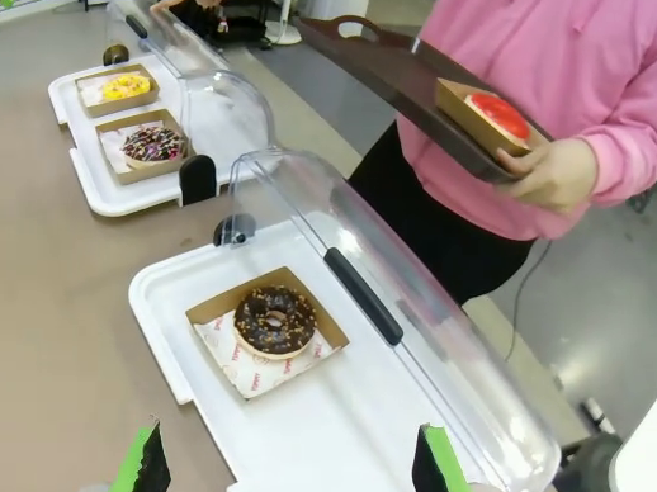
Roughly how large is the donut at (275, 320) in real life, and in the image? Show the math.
Real size ≈ 9.3 cm
Edge pixels: (235, 309), (312, 334)
Size in the image = sqrt((312 - 235)^2 + (334 - 309)^2) = 81 px
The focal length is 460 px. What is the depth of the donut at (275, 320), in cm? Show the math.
Depth = focal length * real size / size in the image = 460 * 9.3 / 81 = 52.8 cm
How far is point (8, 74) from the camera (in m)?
2.453
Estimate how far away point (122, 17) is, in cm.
66.4
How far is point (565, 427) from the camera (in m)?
1.537
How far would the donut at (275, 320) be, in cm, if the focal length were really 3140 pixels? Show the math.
Depth = focal length * real size / size in the image = 3140 * 9.3 / 81 = 360.5 cm
